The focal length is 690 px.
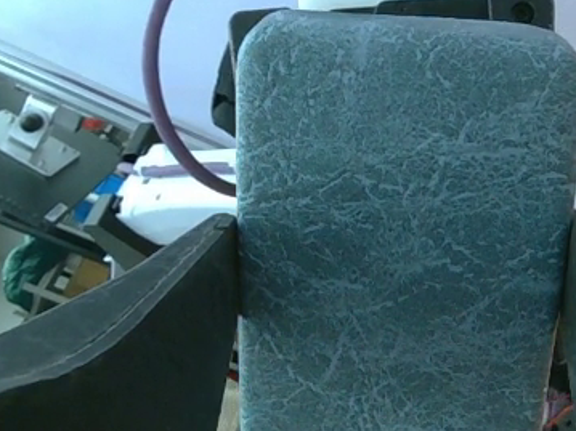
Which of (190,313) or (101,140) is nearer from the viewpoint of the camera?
(190,313)

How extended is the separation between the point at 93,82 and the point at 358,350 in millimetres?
814

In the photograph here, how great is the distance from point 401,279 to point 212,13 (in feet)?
2.233

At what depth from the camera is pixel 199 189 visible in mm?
482

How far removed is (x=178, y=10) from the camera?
0.773 metres

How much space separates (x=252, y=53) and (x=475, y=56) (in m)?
0.041

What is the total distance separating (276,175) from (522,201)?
47 millimetres

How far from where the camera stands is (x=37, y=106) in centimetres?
90.7

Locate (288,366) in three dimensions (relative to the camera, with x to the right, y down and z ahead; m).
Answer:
(0.001, 0.030, 0.145)

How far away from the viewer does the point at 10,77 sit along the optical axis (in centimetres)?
88.7

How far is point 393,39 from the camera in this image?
118 mm

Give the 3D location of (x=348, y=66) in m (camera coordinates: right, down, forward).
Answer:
(0.011, -0.027, 0.122)

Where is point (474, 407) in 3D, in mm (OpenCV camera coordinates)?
(38, 39, 141)

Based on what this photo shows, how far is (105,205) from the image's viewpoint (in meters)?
0.517

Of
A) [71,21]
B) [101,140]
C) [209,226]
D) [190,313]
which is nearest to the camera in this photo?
[190,313]

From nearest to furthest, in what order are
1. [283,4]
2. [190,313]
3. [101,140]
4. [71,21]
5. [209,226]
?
[190,313] → [209,226] → [283,4] → [71,21] → [101,140]

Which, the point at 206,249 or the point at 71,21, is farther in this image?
the point at 71,21

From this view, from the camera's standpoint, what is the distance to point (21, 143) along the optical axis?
2.952 feet

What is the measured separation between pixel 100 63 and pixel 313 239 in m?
0.788

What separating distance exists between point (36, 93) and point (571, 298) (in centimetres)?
88.2

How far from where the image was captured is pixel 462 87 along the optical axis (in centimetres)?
11.8

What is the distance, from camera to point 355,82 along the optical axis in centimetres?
12.3

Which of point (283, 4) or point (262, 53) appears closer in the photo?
point (262, 53)
